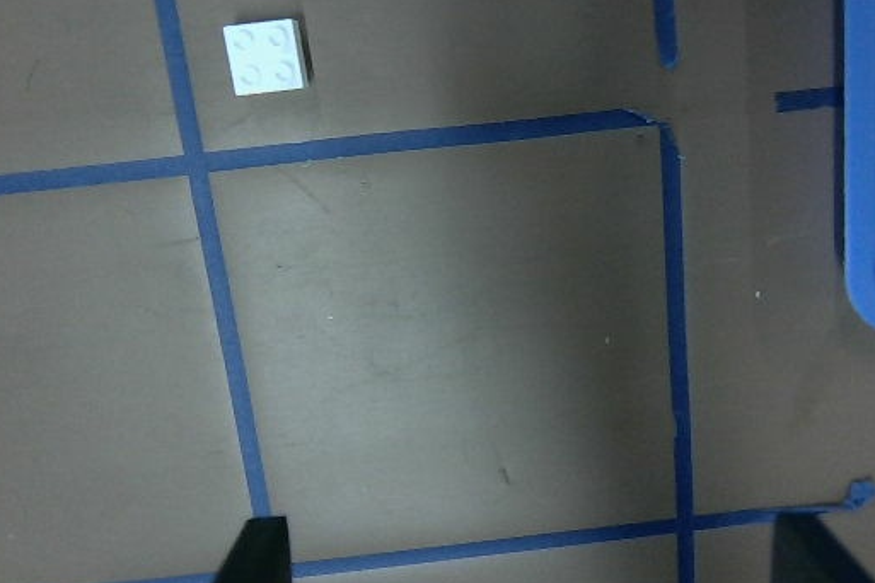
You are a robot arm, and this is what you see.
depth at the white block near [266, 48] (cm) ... 36.8
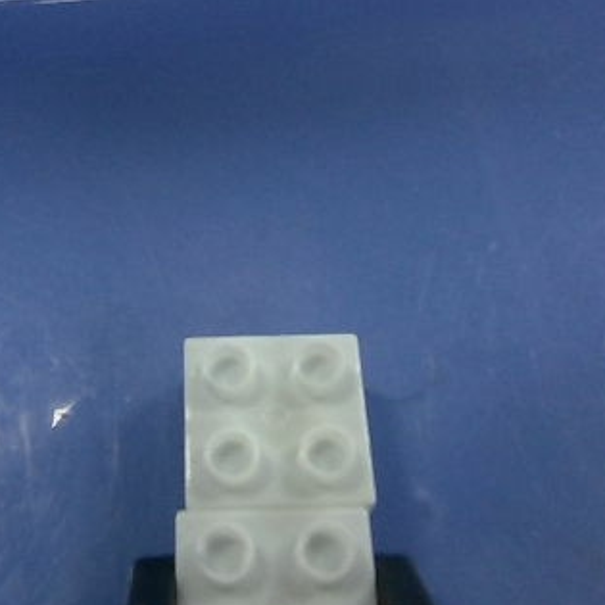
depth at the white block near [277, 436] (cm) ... 15.5
